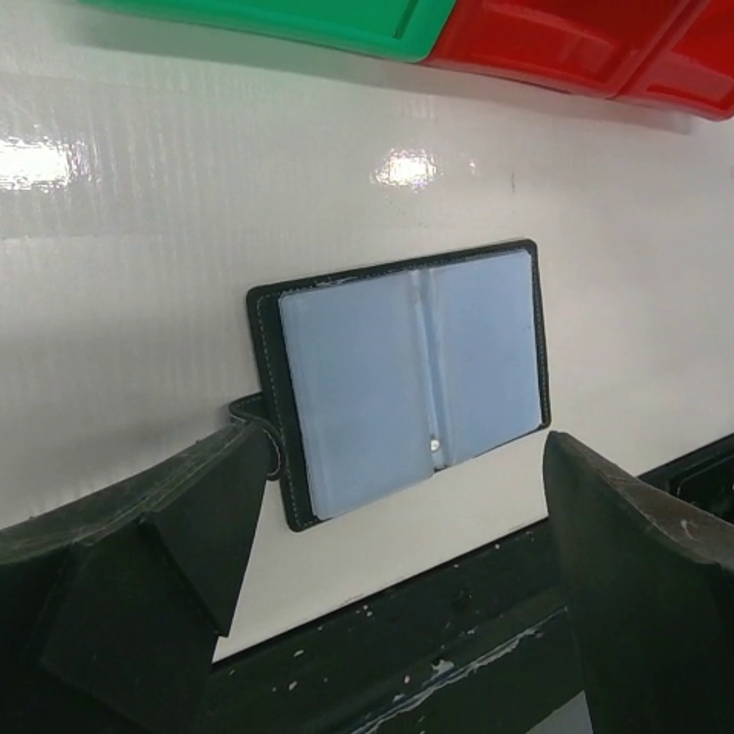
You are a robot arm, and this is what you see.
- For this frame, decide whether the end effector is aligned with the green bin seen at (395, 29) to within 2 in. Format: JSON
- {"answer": true}
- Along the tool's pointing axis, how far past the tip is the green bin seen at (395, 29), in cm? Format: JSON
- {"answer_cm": 15}
